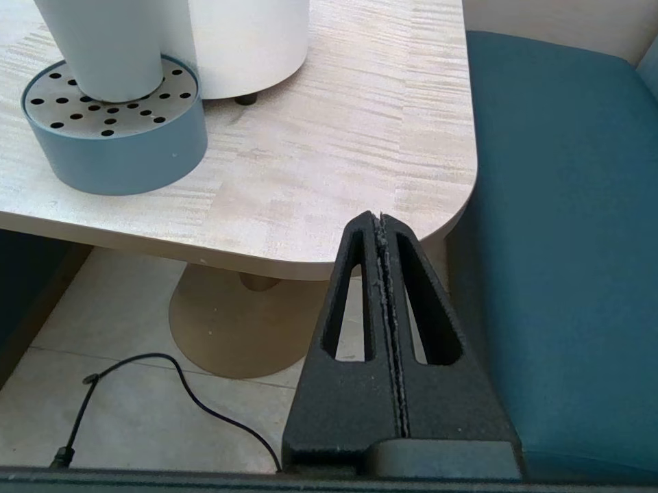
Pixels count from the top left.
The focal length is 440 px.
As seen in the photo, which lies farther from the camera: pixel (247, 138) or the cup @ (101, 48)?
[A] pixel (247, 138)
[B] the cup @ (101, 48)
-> [A]
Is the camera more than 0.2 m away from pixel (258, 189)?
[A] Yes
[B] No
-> [A]
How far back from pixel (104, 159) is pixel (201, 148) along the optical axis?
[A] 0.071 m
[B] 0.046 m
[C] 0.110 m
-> [B]
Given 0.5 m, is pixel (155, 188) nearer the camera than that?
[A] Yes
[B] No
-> [A]
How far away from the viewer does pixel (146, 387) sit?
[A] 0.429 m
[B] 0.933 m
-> [B]
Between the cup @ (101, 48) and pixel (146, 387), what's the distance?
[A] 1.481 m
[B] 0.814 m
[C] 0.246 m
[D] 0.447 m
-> [B]
